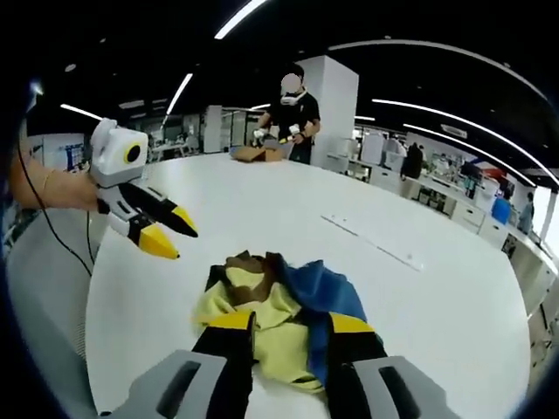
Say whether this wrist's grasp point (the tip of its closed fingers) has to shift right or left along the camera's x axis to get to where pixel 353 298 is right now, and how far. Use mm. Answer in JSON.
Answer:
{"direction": "right", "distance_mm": 62}

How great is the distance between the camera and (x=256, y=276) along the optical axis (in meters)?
0.198

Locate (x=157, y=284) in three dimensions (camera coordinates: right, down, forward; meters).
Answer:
(-0.196, 0.088, 0.221)

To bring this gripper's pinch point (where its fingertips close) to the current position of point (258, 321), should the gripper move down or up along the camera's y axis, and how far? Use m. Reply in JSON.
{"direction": "down", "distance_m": 0.031}

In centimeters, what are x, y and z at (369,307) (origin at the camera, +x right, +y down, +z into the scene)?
(11.9, 11.8, 23.1)

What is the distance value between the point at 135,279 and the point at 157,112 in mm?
6286

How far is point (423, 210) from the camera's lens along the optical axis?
0.670m

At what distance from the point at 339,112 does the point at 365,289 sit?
126.74 inches

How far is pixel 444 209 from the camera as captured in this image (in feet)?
10.366

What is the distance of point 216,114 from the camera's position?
4.798 metres

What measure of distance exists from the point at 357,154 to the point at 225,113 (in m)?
4.717

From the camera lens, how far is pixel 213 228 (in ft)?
1.275

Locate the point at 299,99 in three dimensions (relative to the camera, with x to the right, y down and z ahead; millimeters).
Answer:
(101, -1035, 1245)

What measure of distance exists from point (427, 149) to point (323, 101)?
154.16 inches

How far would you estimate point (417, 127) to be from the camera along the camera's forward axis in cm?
398.4

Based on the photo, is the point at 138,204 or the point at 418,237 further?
the point at 418,237

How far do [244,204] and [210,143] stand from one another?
5705 millimetres

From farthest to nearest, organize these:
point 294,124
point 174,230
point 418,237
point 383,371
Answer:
point 294,124 → point 418,237 → point 174,230 → point 383,371

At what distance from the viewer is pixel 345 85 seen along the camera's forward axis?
2.483m

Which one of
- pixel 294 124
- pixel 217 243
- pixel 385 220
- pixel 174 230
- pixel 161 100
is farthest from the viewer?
pixel 161 100

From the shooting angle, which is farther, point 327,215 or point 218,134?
point 218,134

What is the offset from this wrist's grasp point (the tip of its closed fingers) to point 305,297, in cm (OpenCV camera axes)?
(0.6, 1.3, 4.0)

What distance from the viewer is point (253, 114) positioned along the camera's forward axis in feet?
17.185

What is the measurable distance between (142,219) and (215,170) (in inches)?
33.70

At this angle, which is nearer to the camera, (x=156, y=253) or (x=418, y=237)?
(x=156, y=253)

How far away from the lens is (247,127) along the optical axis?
17.566 ft

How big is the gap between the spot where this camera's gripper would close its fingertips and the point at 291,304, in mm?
49
